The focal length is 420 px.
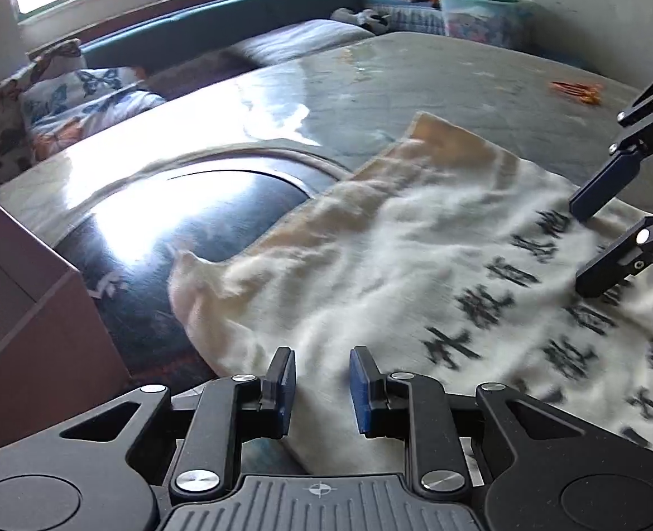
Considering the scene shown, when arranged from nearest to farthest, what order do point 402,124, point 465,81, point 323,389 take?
point 323,389, point 402,124, point 465,81

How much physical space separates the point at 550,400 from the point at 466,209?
0.131 meters

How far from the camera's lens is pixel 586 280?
175mm

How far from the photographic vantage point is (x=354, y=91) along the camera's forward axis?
447 millimetres

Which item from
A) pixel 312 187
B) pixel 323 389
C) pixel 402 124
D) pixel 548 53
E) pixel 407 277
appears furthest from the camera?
pixel 548 53

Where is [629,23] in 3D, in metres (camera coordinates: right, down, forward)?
(1.373, -1.085, 1.274)

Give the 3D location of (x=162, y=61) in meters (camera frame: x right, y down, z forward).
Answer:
(-0.794, -0.992, 1.755)

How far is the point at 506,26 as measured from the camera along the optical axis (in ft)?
5.111

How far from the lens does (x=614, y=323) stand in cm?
16.6

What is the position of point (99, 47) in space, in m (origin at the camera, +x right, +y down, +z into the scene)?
(-1.050, -1.015, 1.545)

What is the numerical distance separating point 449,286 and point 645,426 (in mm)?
115

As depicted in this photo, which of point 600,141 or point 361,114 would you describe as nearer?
point 600,141

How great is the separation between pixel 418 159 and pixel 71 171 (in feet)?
1.248

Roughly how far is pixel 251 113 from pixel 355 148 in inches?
6.33

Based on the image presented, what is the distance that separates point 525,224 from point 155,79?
1.977m

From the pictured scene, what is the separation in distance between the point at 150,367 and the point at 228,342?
0.161 feet

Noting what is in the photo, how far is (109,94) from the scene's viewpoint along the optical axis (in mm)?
1467

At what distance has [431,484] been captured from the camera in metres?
0.060

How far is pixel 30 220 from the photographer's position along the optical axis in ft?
1.110

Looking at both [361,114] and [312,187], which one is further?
[361,114]

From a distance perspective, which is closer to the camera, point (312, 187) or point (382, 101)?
point (312, 187)

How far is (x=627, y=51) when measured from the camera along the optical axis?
4.469 feet

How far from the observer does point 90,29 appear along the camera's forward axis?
1752 millimetres
